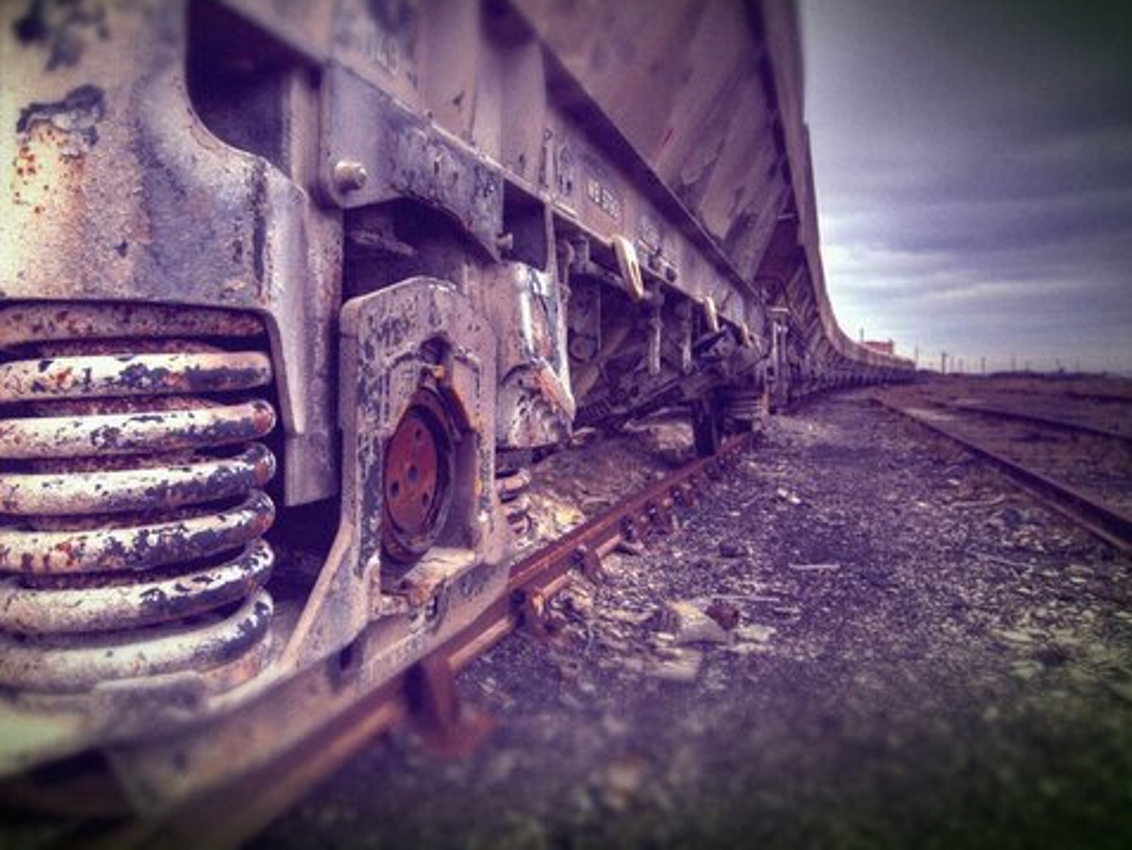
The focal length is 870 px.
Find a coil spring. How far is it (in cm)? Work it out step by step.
Position in the image: (129, 495)
Endpoints: (119, 675), (134, 309)
Size in the image = sqrt((134 - 119)^2 + (675 - 309)^2) = 366 px
Physical size ≈ 28.6 cm
Distance from the camera = focal length * physical size / size in the image = 870 * 28.6 / 366 = 68.0 cm
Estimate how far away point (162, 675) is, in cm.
66.8
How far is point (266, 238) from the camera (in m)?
0.73
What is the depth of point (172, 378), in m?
0.69
